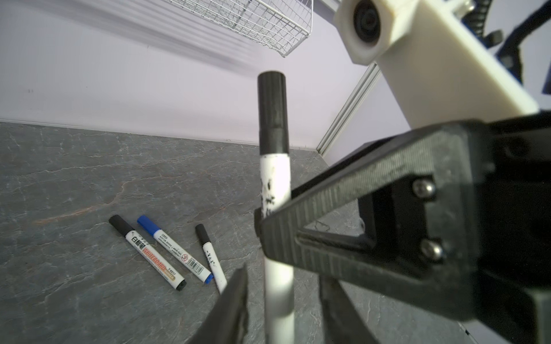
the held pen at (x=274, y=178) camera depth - 0.085 m
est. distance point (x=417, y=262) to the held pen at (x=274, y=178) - 0.065 m
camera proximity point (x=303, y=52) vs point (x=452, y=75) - point (x=452, y=75)
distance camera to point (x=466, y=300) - 0.067 m
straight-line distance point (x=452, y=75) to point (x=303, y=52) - 0.511 m
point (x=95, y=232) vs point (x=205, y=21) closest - point (x=95, y=232)
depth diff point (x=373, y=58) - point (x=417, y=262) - 0.022 m
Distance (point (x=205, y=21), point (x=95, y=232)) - 0.388 m
